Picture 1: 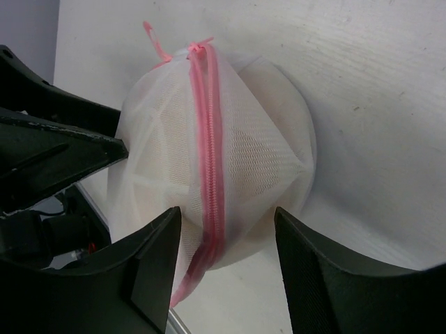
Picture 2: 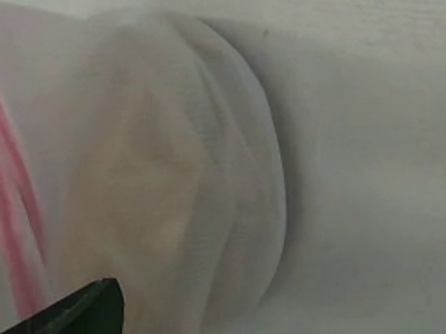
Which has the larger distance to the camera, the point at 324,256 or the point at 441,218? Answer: The point at 324,256.
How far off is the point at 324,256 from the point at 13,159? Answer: 135 mm.
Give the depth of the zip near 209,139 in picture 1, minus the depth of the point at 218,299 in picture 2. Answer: -160 mm.
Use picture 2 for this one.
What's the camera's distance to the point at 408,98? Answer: 256 mm.
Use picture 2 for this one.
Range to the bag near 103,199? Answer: 236 mm.
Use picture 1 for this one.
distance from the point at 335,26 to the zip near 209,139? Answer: 132 mm.
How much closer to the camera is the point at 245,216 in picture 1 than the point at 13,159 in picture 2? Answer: 89 mm.
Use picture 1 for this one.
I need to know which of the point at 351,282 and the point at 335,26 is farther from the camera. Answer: The point at 335,26.
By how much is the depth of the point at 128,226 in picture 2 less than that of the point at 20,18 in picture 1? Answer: 240 mm.
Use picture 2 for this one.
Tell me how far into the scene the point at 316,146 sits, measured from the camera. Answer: 288 mm.
